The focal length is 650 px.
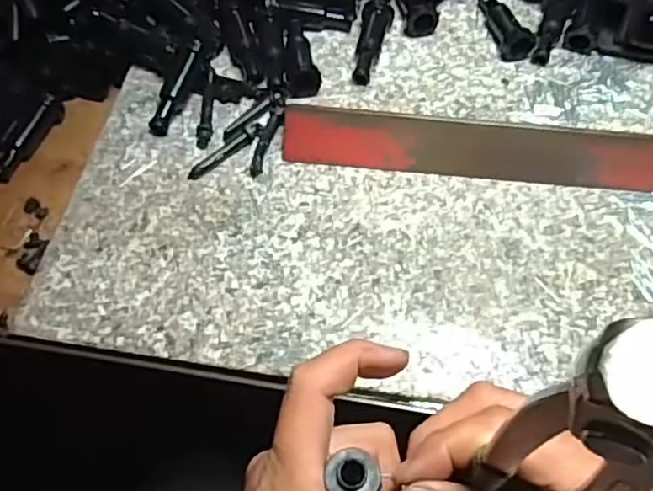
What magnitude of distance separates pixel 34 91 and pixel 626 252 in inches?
16.63

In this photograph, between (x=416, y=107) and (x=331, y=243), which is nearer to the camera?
(x=331, y=243)

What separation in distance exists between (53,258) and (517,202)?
0.288m

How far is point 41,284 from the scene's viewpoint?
384 millimetres

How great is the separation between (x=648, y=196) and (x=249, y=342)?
27.0 centimetres

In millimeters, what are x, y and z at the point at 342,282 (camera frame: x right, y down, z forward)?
(10, 22, 383)

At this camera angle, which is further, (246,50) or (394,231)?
(246,50)

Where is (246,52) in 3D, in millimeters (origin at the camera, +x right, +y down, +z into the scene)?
(-57, -139, 468)

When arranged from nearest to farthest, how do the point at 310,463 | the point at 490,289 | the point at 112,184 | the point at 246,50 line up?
the point at 310,463 → the point at 490,289 → the point at 112,184 → the point at 246,50

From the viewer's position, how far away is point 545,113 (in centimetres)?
45.1

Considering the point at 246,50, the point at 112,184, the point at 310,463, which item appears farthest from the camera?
the point at 246,50

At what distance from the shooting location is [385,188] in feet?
1.370

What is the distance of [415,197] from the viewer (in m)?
0.414

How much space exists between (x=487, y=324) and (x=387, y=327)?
57 millimetres

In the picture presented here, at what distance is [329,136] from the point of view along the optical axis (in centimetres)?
42.4

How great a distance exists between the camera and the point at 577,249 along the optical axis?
39.5 centimetres

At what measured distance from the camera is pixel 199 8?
486 mm

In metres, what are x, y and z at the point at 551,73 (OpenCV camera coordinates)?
(0.167, -0.127, 0.472)

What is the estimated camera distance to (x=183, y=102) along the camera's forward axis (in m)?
0.450

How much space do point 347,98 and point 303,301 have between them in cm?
16.3

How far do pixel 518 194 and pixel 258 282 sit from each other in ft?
0.577

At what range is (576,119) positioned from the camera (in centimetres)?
45.0

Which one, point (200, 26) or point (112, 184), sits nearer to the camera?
point (112, 184)
